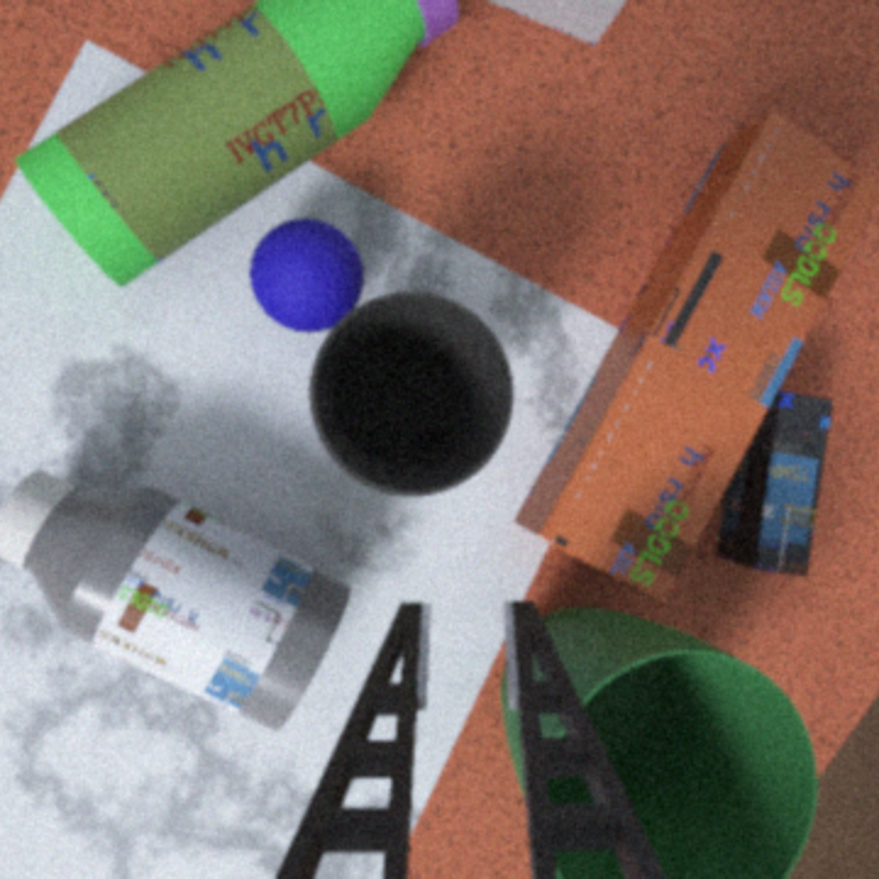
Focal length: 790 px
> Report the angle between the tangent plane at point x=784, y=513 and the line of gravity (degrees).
Approx. 90°
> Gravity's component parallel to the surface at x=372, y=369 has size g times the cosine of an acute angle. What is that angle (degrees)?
Approx. 90°
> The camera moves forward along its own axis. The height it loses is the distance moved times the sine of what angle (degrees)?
Approx. 82°
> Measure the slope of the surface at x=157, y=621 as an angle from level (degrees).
Approx. 9°
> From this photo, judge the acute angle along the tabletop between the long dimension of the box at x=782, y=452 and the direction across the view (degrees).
Approx. 81°
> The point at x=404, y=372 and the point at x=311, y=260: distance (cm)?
Approx. 6 cm
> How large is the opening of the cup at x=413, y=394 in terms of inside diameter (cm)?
Approx. 5 cm
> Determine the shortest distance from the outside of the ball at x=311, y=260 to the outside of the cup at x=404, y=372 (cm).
Approx. 1 cm
